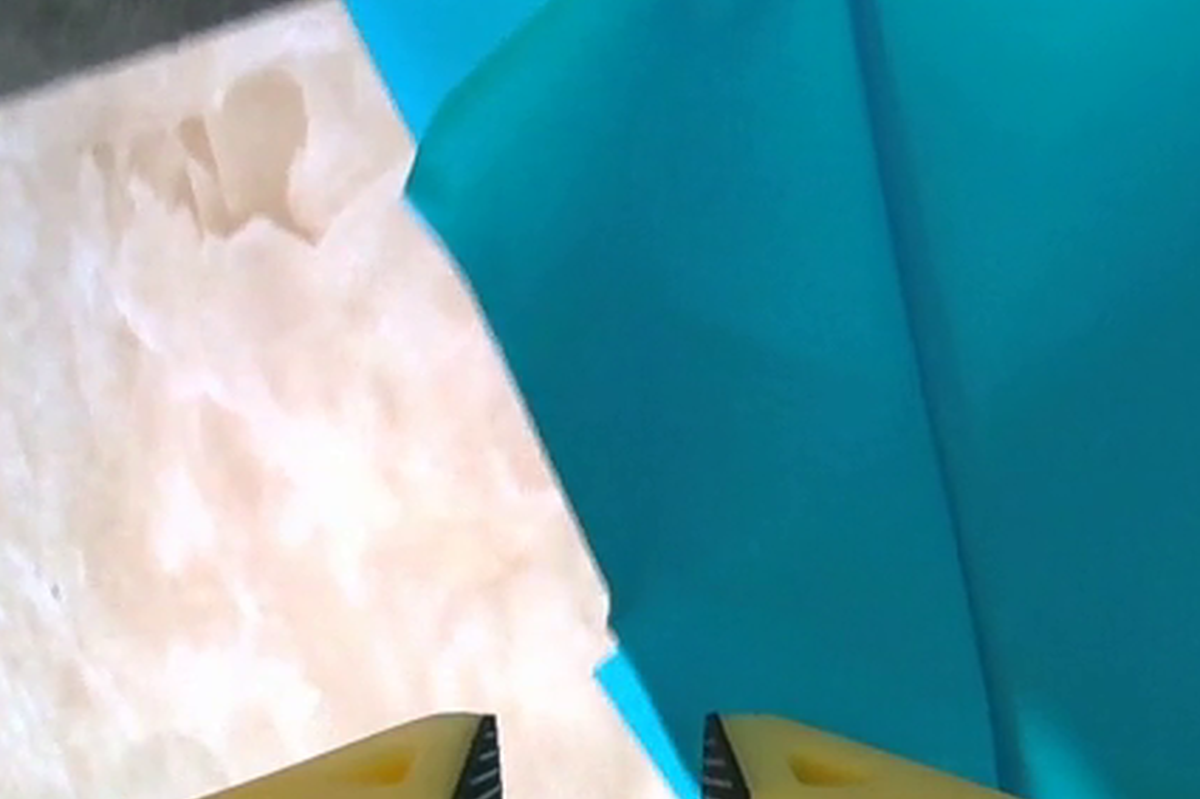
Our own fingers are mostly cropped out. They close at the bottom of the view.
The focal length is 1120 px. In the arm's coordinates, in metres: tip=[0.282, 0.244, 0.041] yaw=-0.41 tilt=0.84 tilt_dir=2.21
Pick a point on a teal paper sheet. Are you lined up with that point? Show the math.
Teal paper sheet: at (955, 201)
Where the gripper would land if lowered vertically: (777, 686)
Gap right in the picture ≈ 0.016 m
Gap up in the picture ≈ 0.048 m
Picture right, in the arm's axes = (cos(yaw), sin(yaw)) = (cos(-0.41), sin(-0.41)) = (0.917, -0.399)
Picture up, in the arm's axes = (-sin(yaw), cos(yaw)) = (0.399, 0.917)
Move = gap right × picture right + gap up × picture up = 0.016 × (0.917, -0.399) + 0.048 × (0.399, 0.917) = (0.034, 0.038) m
Target = tip + move = (0.282, 0.244) + (0.034, 0.038) = (0.316, 0.282) m
Length of the move = √(0.034² + 0.038²) = 0.051 m
Lined up (within 0.02 m)? 0.051 ≥ 0.02, so no
